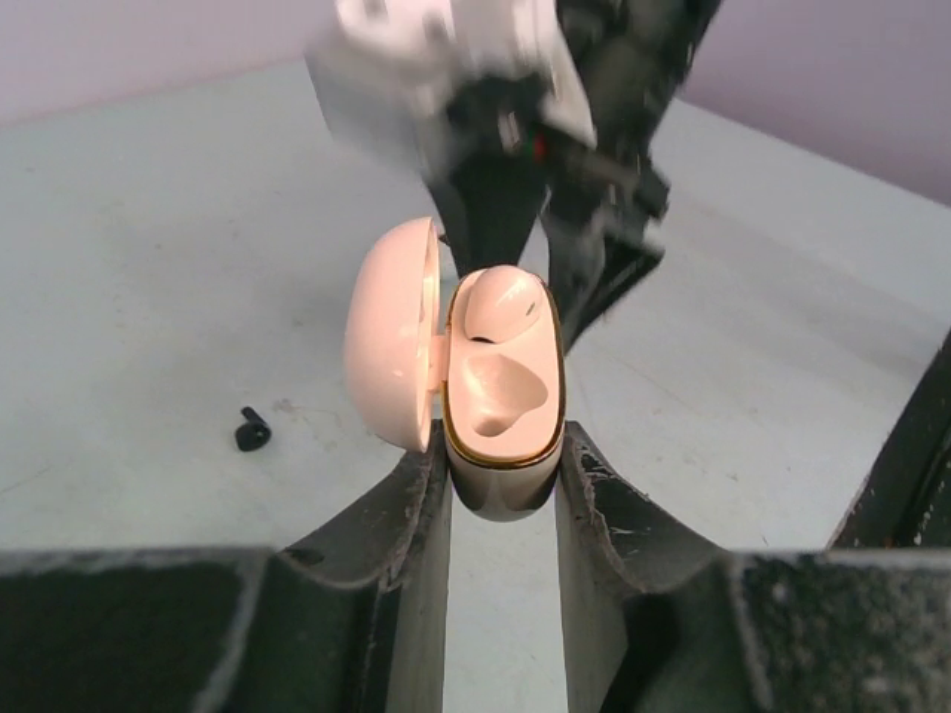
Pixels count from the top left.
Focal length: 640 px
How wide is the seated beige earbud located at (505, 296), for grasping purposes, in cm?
~1.5 centimeters.
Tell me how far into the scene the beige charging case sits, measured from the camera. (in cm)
~12.2 centimeters.
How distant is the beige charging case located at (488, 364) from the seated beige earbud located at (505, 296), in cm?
~1.4 centimeters.
